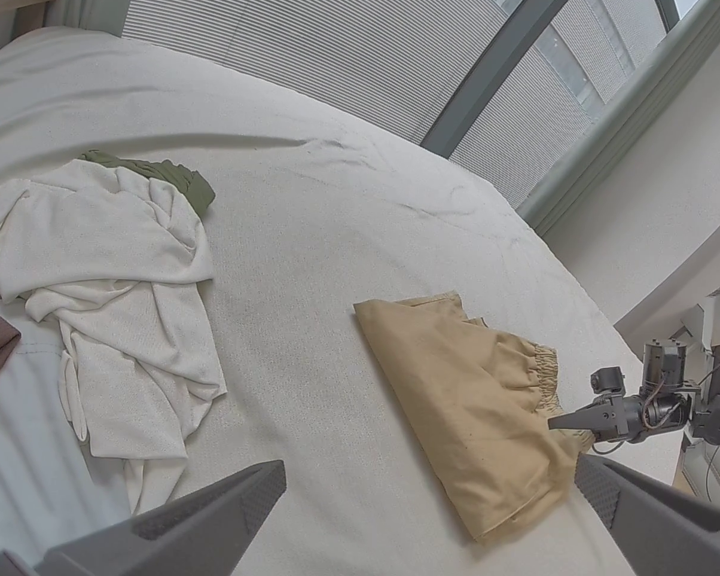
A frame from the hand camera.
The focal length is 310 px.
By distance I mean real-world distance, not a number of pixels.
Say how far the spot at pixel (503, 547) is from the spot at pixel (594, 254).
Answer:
Straight line: 1.969 meters.
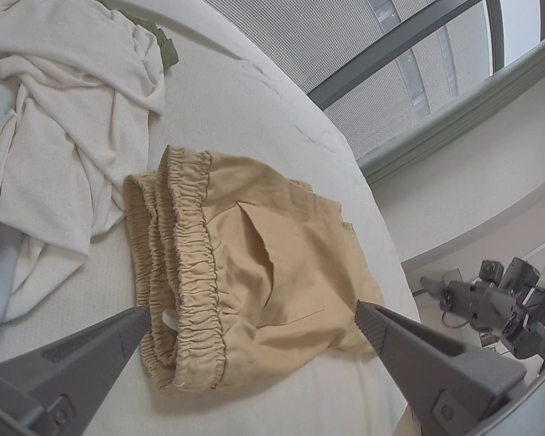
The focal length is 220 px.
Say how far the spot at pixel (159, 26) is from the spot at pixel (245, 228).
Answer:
Straight line: 0.404 meters.
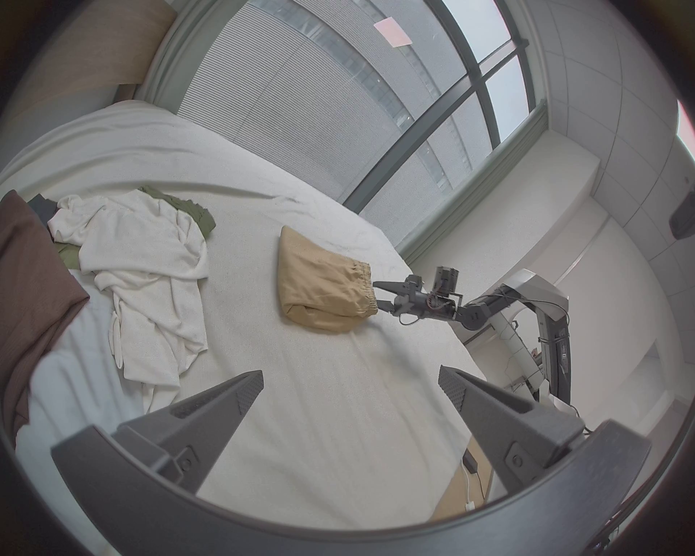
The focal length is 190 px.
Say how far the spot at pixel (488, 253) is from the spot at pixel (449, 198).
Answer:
Straight line: 0.686 meters.
